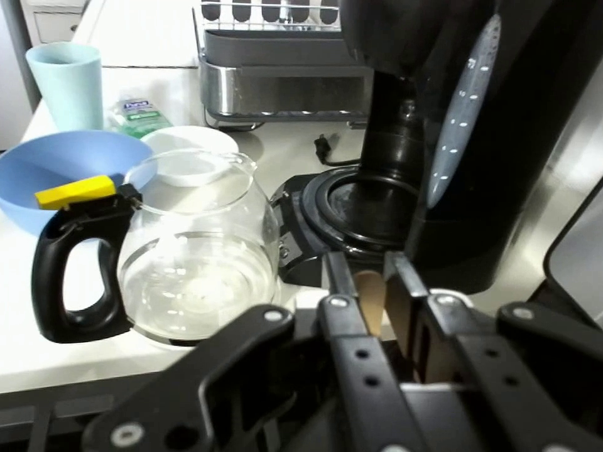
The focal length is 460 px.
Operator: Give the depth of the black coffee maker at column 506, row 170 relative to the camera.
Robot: Looks like 38.7 centimetres.
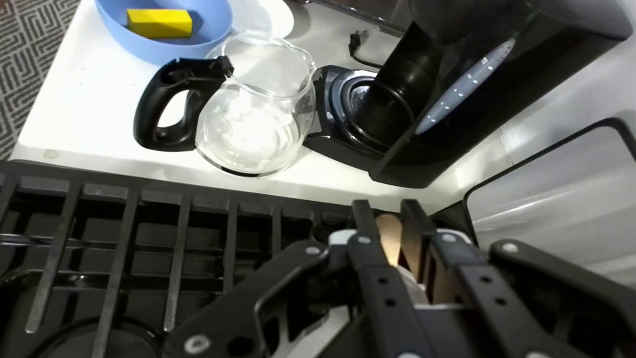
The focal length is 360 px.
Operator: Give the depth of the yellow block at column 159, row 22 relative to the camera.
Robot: Looks like 50.5 centimetres.
